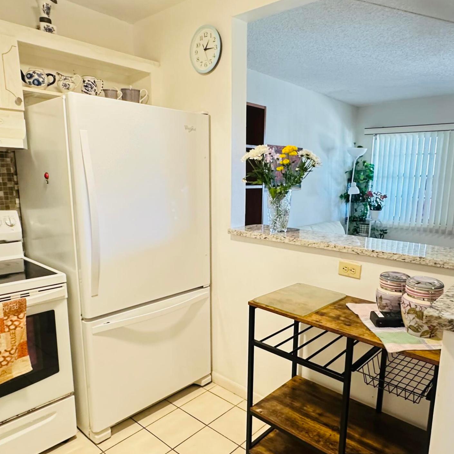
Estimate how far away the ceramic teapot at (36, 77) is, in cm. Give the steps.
Endpoints: (21, 73), (56, 79)
Real span ≈ 19.9 cm
Span in pixels = √((56 − 21)² + (79 − 73)²) = 36 px
Focal length ≈ 380 px
Distance = focal length × real span ÷ span in pixels = 380 × 19.9 ÷ 36 = 210.1 cm
